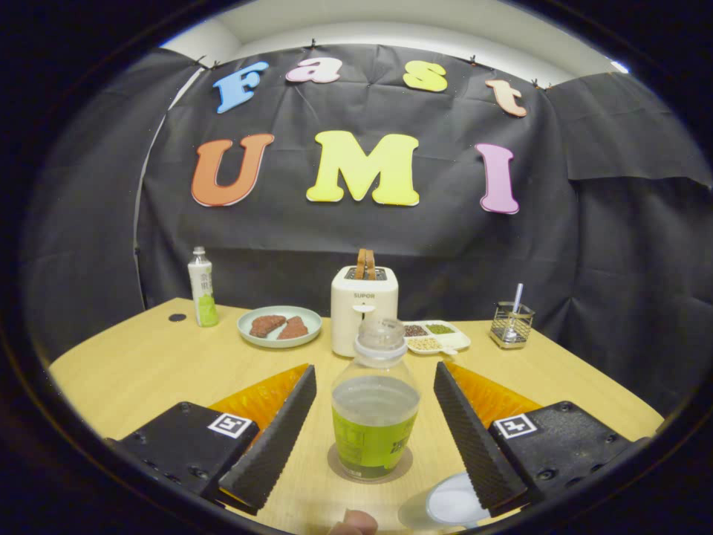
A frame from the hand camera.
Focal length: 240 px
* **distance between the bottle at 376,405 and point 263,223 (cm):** 68
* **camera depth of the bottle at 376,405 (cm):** 12
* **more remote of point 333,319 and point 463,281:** point 463,281
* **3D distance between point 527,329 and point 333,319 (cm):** 43
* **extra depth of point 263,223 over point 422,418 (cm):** 43
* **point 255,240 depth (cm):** 68
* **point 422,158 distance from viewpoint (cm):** 66
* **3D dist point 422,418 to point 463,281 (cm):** 54
